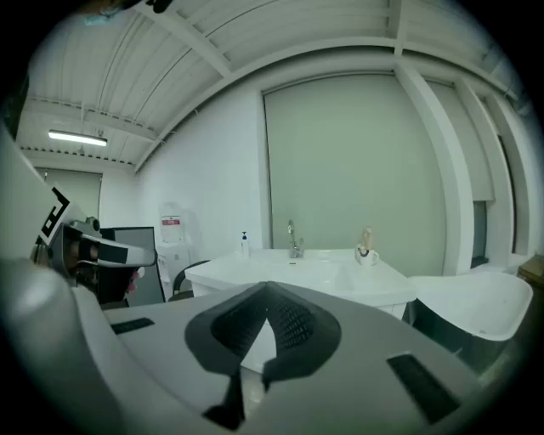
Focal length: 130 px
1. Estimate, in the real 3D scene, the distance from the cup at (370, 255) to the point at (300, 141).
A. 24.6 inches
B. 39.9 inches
B
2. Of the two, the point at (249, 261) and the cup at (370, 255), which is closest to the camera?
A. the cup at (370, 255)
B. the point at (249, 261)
A
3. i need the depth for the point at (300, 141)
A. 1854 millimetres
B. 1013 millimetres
B
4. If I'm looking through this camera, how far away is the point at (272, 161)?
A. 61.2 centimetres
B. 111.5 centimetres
B
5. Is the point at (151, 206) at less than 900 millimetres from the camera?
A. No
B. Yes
A
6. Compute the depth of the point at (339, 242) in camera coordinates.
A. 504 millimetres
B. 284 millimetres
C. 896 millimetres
C
